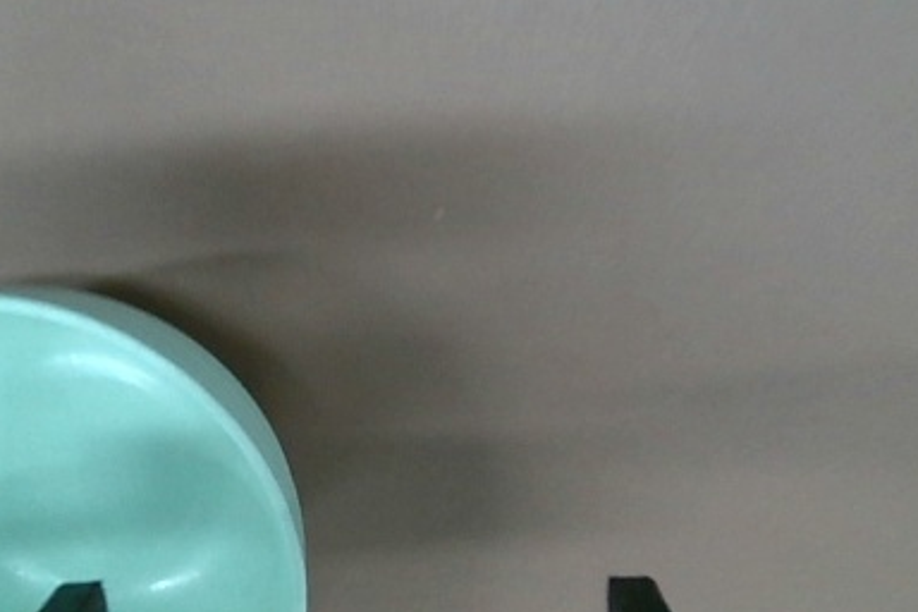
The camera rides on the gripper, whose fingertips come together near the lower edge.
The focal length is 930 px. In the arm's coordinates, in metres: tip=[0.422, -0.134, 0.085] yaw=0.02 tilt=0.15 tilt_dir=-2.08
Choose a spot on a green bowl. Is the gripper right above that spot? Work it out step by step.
Green bowl: pixel (8, 541)
Where the gripper would land: (400, 409)
Error right in the image ≈ -0.112 m
Error up in the image ≈ -0.040 m
Image right, in the arm's axes = (cos(yaw), sin(yaw)) = (cos(0.02), sin(0.02)) = (1.000, 0.020)
Image up, in the arm's axes = (-sin(yaw), cos(yaw)) = (-0.020, 1.000)
Move = error right × image right + error up × image up = -0.112 × (1.000, 0.020) + (-0.040) × (-0.020, 1.000) = (-0.111, -0.042) m
New position = tip + move = (0.422, -0.134) + (-0.111, -0.042) = (0.311, -0.176) m
Distance to move = √((-0.111)² + (-0.042)²) = 0.119 m
Lined up (within 0.02 m)? 0.119 ≥ 0.02, so no
